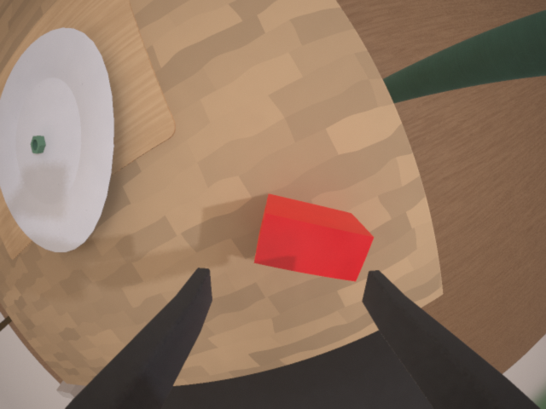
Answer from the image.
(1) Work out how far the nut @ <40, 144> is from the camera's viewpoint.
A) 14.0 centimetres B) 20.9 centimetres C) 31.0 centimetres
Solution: A
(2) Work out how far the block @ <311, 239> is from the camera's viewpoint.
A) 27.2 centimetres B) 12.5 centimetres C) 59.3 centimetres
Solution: B
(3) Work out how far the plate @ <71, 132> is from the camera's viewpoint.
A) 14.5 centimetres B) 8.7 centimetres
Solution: A
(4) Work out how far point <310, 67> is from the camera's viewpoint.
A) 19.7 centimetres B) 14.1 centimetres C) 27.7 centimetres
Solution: B
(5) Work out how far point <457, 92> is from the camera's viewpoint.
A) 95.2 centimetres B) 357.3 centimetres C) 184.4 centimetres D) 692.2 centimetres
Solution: A
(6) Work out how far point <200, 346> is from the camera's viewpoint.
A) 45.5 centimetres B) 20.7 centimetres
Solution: B
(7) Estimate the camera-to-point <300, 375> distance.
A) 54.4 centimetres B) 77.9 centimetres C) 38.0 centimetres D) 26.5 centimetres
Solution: C
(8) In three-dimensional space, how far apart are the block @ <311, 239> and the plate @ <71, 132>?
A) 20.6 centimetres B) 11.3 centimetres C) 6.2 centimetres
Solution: A
